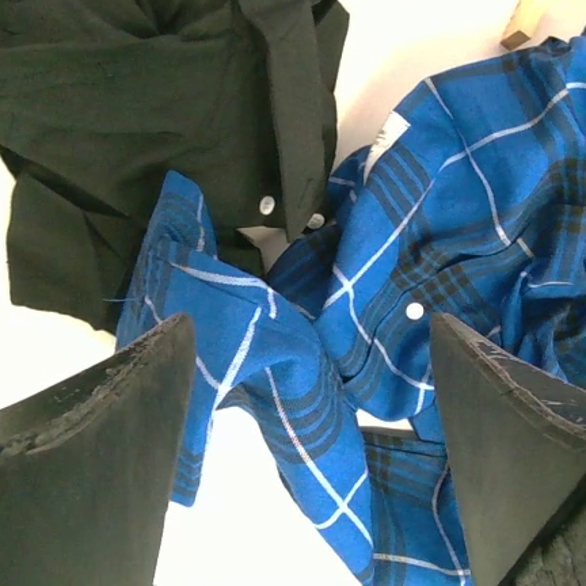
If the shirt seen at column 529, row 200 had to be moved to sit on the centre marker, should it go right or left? left
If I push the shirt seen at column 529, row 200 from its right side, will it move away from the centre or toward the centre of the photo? toward the centre
